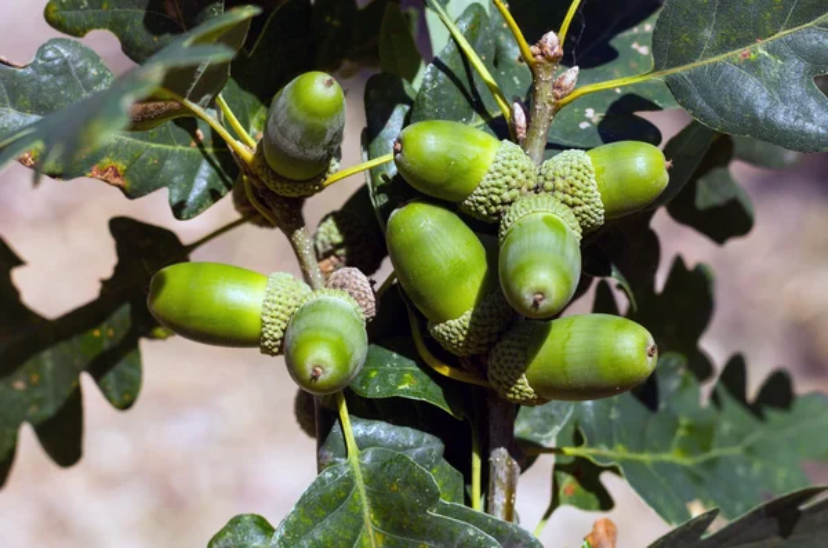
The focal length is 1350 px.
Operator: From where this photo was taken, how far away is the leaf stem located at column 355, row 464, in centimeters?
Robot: 25.7 cm.
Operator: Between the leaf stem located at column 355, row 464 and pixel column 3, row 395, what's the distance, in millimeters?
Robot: 100 mm.
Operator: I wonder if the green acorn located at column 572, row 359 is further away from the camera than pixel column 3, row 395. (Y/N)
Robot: N.
